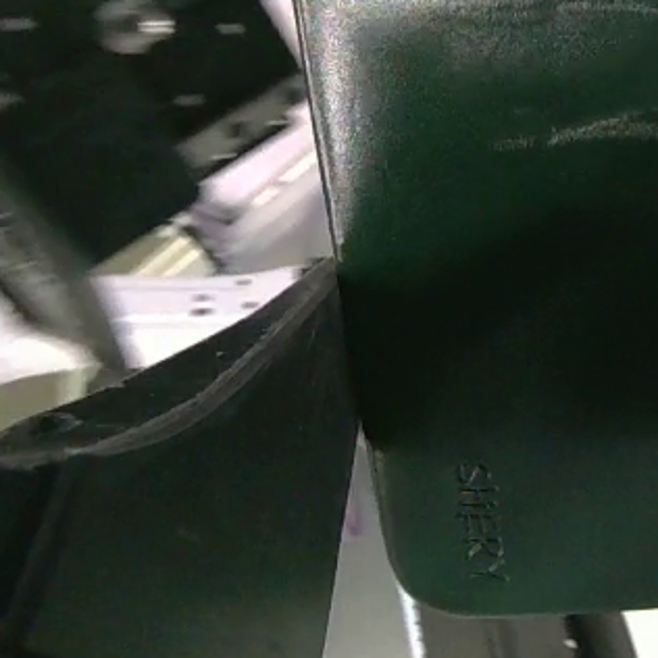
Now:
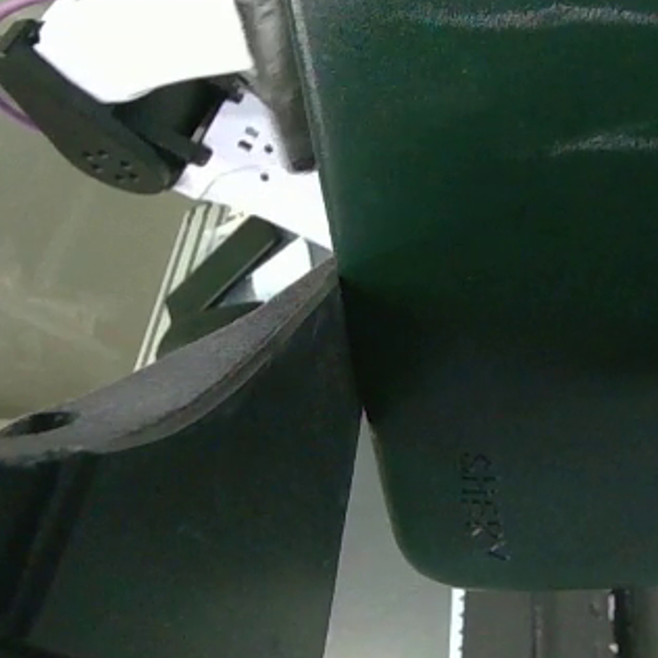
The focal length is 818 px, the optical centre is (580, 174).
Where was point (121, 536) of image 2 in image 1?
on the gripper
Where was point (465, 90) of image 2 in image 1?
moved
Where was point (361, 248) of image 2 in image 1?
moved
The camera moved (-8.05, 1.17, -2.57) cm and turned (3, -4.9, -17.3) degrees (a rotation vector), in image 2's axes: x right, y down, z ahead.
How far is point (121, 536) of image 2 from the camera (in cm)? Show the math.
In image 1: it moves with the camera, so can't triangulate
Estimated depth ≈ 6.5 cm
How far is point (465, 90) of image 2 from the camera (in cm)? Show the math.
In image 1: it moved, so can't triangulate
Estimated depth ≈ 11.6 cm
